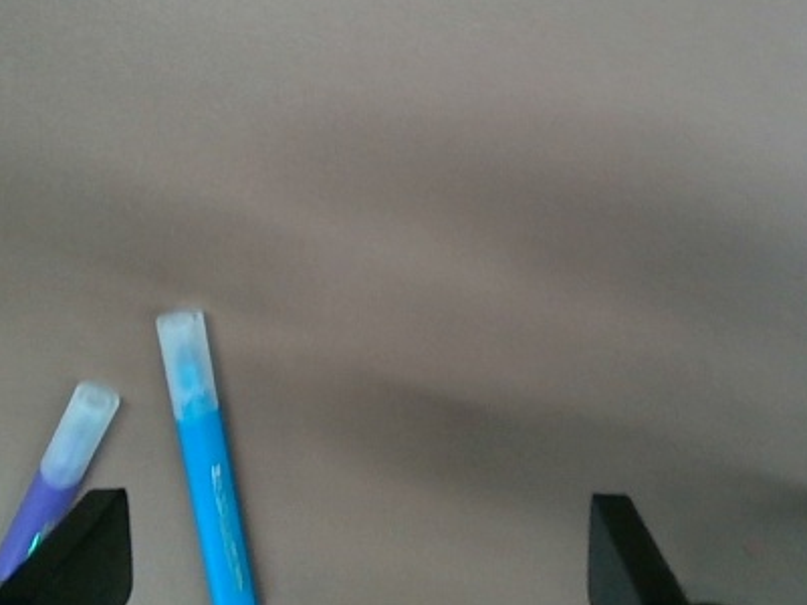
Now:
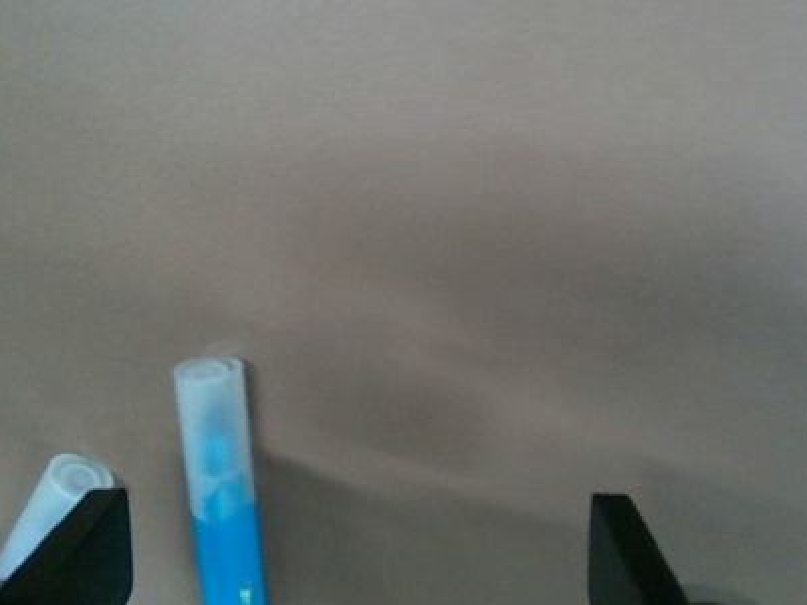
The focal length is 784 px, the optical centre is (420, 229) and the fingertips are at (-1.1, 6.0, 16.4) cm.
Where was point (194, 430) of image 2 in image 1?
[172, 361]
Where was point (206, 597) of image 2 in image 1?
[189, 476]
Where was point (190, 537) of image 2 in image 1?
[176, 434]
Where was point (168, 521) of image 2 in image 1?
[160, 425]
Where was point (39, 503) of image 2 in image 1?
[69, 419]
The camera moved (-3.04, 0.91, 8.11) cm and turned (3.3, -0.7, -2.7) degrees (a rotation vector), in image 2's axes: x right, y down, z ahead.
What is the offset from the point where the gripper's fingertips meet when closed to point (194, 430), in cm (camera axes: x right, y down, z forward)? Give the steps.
In image 1: (172, 361)
Lens distortion: small
Without the rotation = (172, 361) rotated by (-3.3, 0.7, 2.7) degrees = (173, 396)
Disparity in y = 396 - 430 = -34 px
Pixels from centre = 396 - 229 = 167 px
Depth = (focal length · move down - pixels from centre · move ahead) / disparity = (784 · 0.91 - 167 · 8.11) / (-34) = (713.44 - 1354.37) / (-34) = -640.93 / (-34) = 18.9 cm
Right of the camera = (x - centre x) · depth / focal length = (194 - 420) · 18.9 / 784 = -5.4 cm
Down from the camera = (y - centre y) · depth / focal length = (430 - 229) · 18.9 / 784 = 4.8 cm
From the fingertips = (right, down, depth) - fingertips = (-5.4, 4.8, 18.9) - (-1.1, 6.0, 16.4) = (-4.3, -1.2, 2.5) cm
Is that point where the fingertips would close? no
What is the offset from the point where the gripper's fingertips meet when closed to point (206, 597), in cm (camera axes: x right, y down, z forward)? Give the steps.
In image 1: (189, 476)
Lens distortion: small
Without the rotation = (189, 476) rotated by (-3.3, 0.7, 2.7) degrees = (182, 514)
Disparity in y = 514 - 597 = -83 px
Pixels from centre = 514 - 229 = 285 px
Depth = (focal length · move down - pixels from centre · move ahead) / disparity = (784 · 0.91 - 285 · 8.11) / (-83) = (713.44 - 2311.35) / (-83) = -1597.91 / (-83) = 19.3 cm
Right of the camera = (x - centre x) · depth / focal length = (206 - 420) · 19.3 / 784 = -5.3 cm
Down from the camera = (y - centre y) · depth / focal length = (597 - 229) · 19.3 / 784 = 9.1 cm
From the fingertips = (right, down, depth) - fingertips = (-5.3, 9.1, 19.3) - (-1.1, 6.0, 16.4) = (-4.2, 3.1, 2.9) cm
Is that point where the fingertips would close? no
